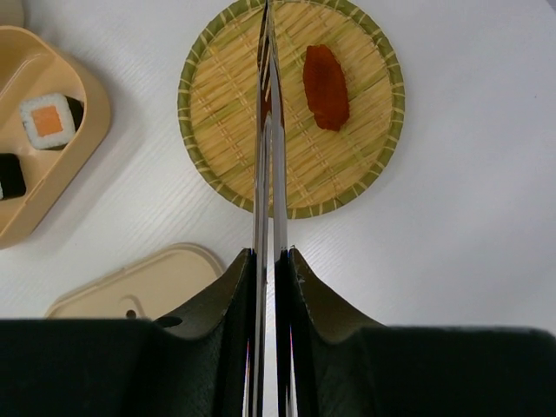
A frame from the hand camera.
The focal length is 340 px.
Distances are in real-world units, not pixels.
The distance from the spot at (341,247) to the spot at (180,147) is 6.5 in.
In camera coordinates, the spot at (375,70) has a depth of 10.5 in.
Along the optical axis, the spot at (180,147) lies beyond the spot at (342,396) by 9.7 in.
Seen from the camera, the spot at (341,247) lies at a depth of 11.8 in.
